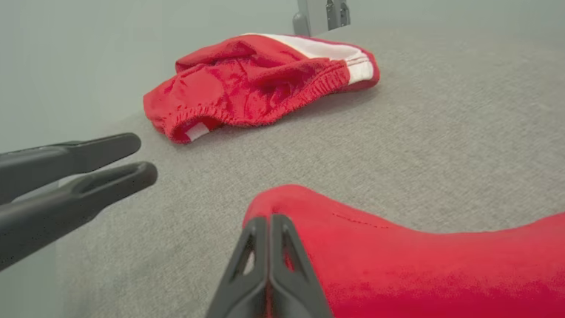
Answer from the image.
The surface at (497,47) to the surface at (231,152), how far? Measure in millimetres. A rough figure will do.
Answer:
280 mm
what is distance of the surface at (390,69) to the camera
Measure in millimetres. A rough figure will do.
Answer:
372 mm
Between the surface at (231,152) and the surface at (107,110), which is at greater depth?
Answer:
the surface at (107,110)
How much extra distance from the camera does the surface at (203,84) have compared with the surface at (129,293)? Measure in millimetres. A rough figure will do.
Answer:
152 mm
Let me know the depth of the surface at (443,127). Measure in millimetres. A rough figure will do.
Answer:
270 mm
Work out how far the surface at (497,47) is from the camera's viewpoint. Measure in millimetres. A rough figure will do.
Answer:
380 mm
